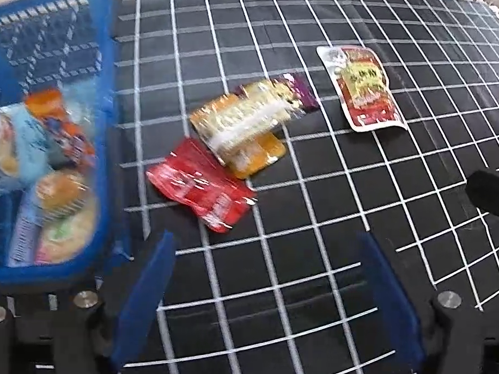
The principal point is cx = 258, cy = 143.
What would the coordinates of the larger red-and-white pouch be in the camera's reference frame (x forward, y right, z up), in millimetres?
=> (373, 117, 67)
